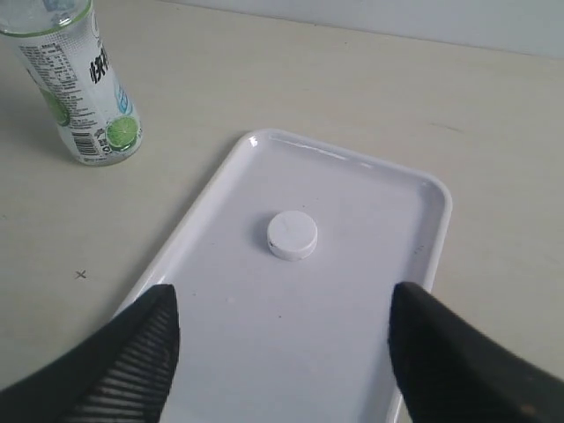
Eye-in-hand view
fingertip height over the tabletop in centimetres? 18.4 centimetres.
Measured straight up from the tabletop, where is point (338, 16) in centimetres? 1.6 centimetres.
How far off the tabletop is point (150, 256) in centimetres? 0.0 centimetres.
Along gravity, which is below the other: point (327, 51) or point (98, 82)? Point (327, 51).
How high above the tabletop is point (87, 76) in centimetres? 9.1 centimetres.
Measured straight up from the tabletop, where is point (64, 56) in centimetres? 11.3 centimetres.
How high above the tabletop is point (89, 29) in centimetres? 12.2 centimetres.
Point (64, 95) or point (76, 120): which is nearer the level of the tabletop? Point (76, 120).
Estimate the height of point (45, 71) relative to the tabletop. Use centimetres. 10.3 centimetres.
